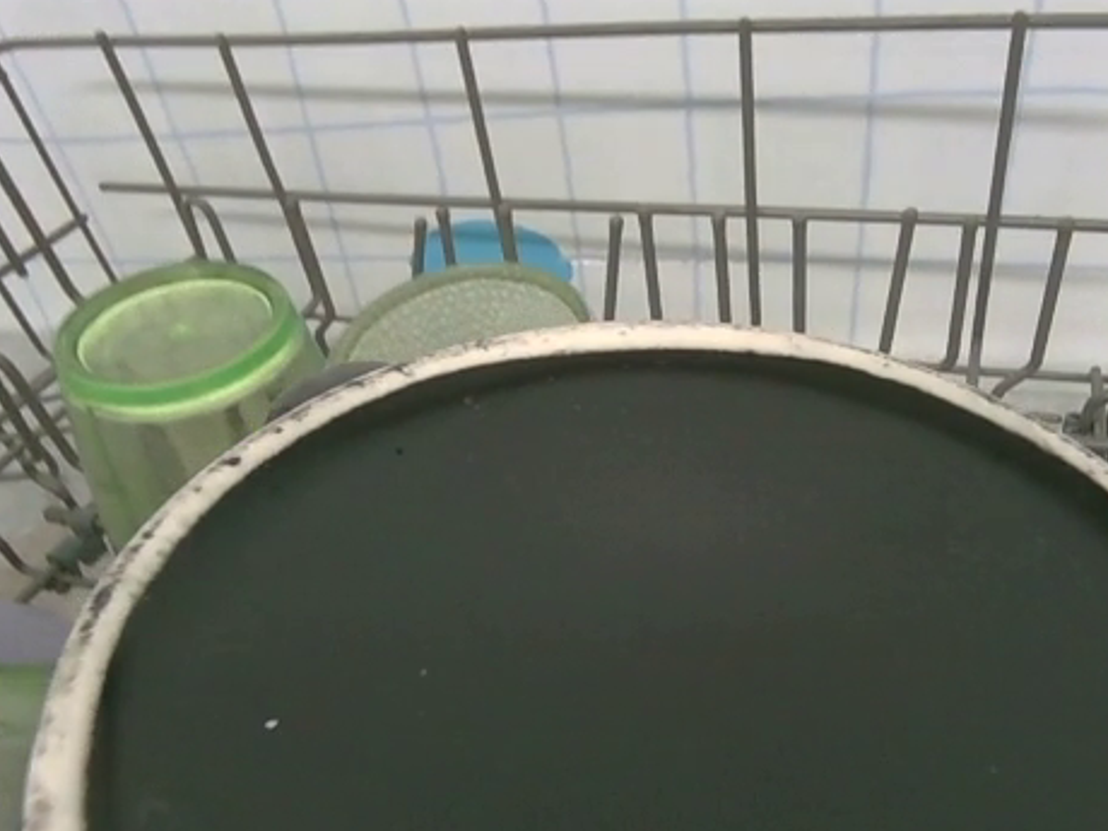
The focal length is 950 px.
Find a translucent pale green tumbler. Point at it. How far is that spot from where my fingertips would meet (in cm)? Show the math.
Where the fingertips would meet: at (667, 810), depth: about 9.5 cm
Translucent pale green tumbler: at (174, 362), depth: about 24.9 cm
Forward = object depth - fingertip depth = 24.9 - 9.5 = 15.4 cm
Right of the fingertips: about -12.8 cm
Down from the fingertips: about -6.2 cm
Distance = sqrt(forward^2 + right^2 + down^2) = sqrt(15.4^2 + (-12.8)^2 + (-6.2)^2) = 21.0 cm
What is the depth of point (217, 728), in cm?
8.7
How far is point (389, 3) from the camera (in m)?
0.413
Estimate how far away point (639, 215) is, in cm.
44.5
